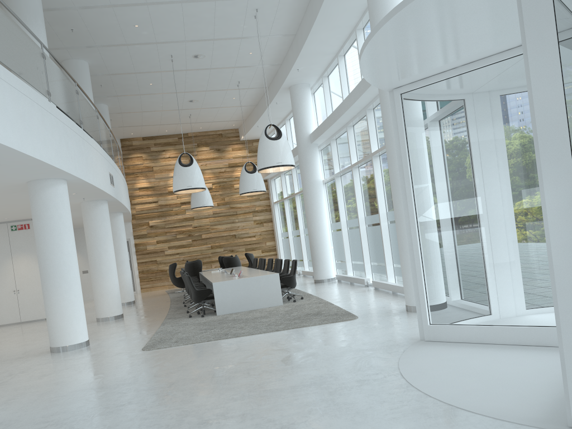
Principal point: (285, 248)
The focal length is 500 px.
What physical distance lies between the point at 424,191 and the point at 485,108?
1.14m

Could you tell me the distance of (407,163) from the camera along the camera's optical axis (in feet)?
19.8

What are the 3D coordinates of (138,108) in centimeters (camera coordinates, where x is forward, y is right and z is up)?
(1738, -516, 492)

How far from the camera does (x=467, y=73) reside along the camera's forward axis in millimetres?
5486

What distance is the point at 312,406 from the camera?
4320mm

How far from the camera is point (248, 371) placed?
5.81 meters

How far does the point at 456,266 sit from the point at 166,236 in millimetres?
17488

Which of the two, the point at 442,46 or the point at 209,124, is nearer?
the point at 442,46

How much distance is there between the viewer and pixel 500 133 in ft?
17.4

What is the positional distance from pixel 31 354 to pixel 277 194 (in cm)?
1436

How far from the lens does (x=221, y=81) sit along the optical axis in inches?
618

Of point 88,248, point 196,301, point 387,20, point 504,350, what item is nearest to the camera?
point 387,20

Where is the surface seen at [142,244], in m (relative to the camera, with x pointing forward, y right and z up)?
(21.47, -6.23, 0.17)

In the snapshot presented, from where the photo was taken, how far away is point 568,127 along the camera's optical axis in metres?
3.03

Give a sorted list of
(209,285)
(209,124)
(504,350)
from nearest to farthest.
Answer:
(504,350)
(209,285)
(209,124)

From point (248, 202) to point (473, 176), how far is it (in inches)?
678

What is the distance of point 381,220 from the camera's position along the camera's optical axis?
11.5m

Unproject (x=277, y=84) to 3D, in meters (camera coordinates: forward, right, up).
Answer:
(15.63, -0.26, 5.18)

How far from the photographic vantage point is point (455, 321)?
5868 mm

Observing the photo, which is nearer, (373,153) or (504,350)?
(504,350)

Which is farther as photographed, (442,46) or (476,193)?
(476,193)

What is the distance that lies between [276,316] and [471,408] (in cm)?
606

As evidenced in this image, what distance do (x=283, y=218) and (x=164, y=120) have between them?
6352 millimetres
